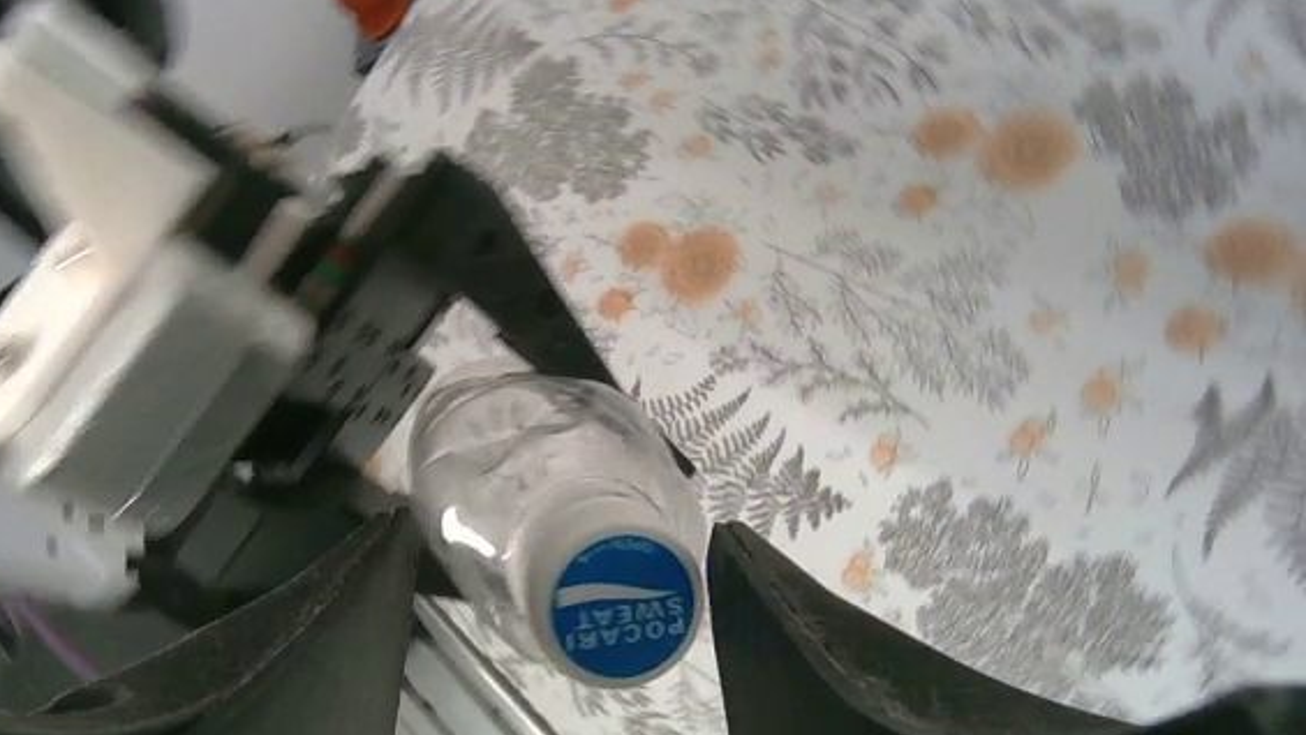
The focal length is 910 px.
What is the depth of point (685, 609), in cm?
14.8
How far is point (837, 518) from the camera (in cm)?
43.9
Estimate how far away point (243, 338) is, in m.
0.134
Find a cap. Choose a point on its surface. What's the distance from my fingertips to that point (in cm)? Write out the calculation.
Where the fingertips would meet: at (560, 534), depth ≈ 14.9 cm
Cap: at (609, 588), depth ≈ 14.6 cm
Forward = object depth - fingertip depth = 14.6 - 14.9 = -0.3 cm
Right of the fingertips ≈ 0.8 cm
Down from the fingertips ≈ 0.8 cm
Distance = sqrt(forward^2 + right^2 + down^2) = sqrt((-0.3)^2 + 0.8^2 + 0.8^2) = 1.2 cm
